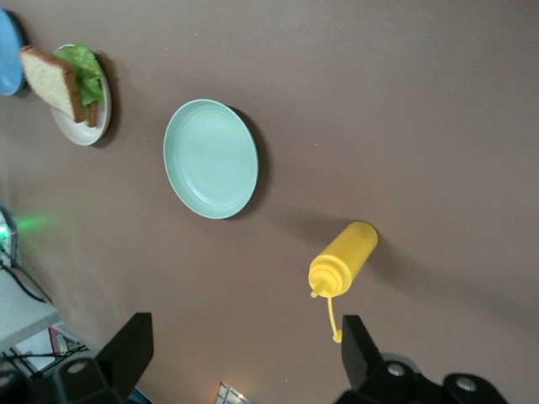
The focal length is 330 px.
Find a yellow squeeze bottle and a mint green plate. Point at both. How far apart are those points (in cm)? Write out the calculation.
Yellow squeeze bottle: pixel (333, 269), depth ≈ 33.5 cm
Mint green plate: pixel (210, 156), depth ≈ 55.7 cm
Offset across the image ≈ 22.4 cm
Depth offset = 55.7 − 33.5 = 22.2 cm
Total distance = √(offset across the image² + depth offset²) = √(22.4² + 22.2²) = 31.5 cm
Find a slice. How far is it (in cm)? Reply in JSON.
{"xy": [49, 75], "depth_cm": 61.7}
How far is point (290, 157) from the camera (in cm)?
49.0
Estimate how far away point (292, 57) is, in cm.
45.0
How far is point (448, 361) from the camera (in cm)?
44.5
